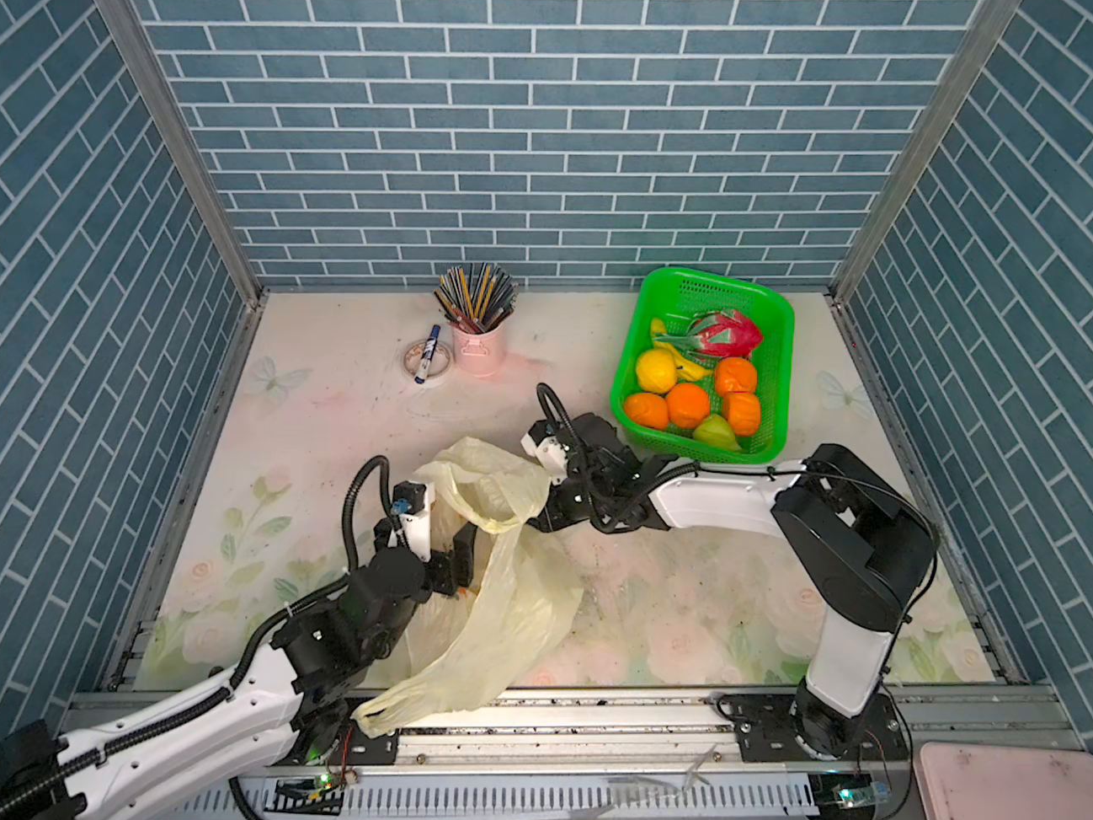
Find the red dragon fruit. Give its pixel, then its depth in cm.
(719, 334), 106.8 cm
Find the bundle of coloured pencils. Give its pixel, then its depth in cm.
(477, 299), 105.6 cm
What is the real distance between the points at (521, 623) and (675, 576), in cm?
26.8
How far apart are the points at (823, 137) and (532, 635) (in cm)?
88.1
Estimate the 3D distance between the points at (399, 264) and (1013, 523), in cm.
106.7
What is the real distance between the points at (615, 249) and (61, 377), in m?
0.890
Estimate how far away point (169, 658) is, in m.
0.811
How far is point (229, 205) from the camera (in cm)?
111.2
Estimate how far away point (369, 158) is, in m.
1.044
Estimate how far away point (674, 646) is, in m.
0.820
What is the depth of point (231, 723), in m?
0.528
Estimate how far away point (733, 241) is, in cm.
118.7
